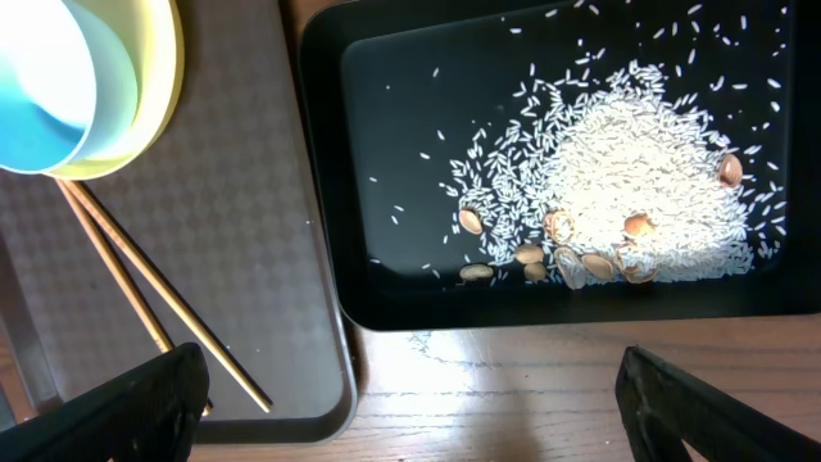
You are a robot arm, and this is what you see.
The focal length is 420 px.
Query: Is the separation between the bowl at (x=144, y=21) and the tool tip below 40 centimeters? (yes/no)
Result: yes
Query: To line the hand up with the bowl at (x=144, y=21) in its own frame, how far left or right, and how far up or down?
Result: 17.6 centimeters to the left / 8.3 centimeters up
